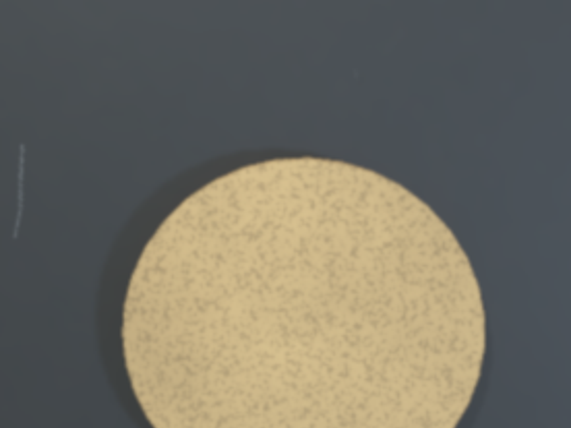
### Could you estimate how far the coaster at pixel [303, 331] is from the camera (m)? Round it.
Roughly 0.22 m.

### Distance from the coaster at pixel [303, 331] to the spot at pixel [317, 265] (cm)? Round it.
It comes to 2 cm.

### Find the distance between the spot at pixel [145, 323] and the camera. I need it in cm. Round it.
The camera is 22 cm from the spot at pixel [145, 323].

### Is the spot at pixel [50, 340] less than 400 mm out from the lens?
Yep

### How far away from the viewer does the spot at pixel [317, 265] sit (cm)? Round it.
I'd say 21 cm.

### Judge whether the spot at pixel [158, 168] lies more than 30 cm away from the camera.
Nope

